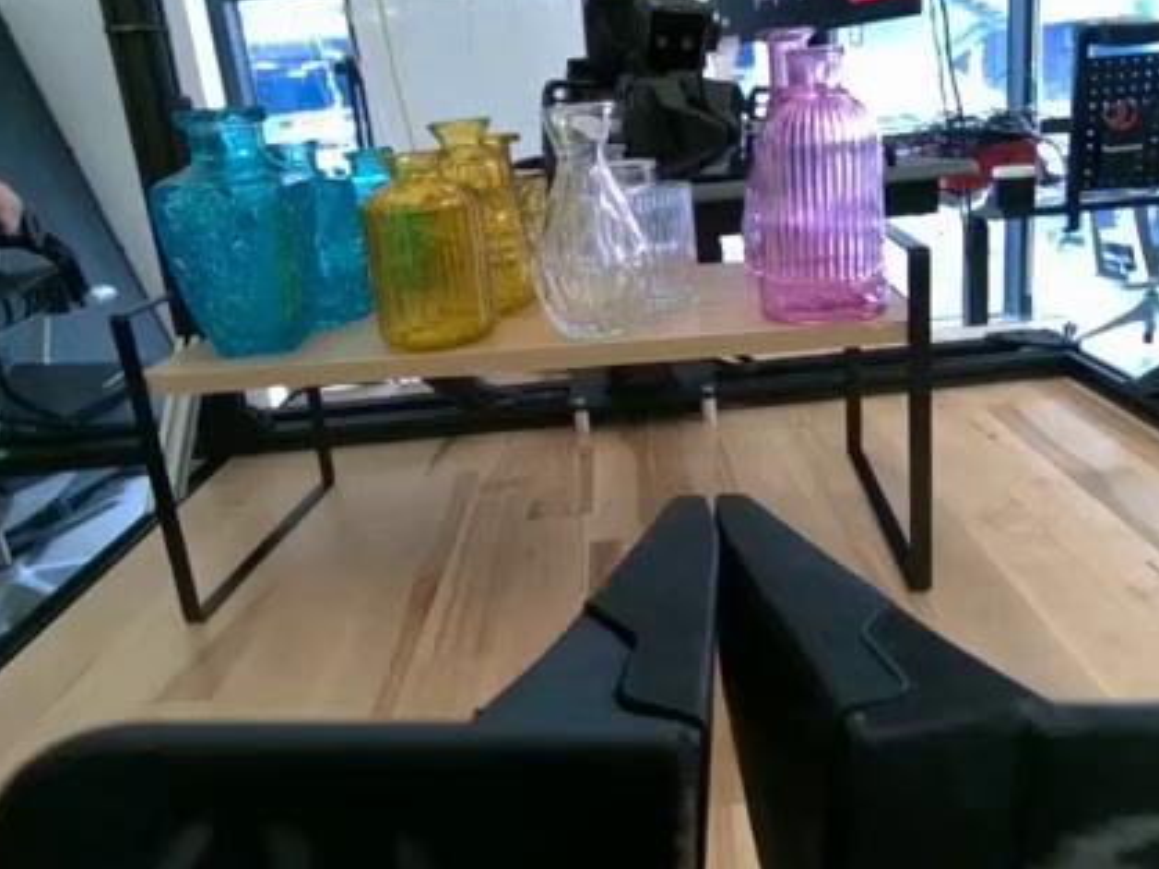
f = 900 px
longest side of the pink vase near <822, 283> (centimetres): 13.1
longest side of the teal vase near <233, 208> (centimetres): 12.7
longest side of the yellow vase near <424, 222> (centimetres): 10.3
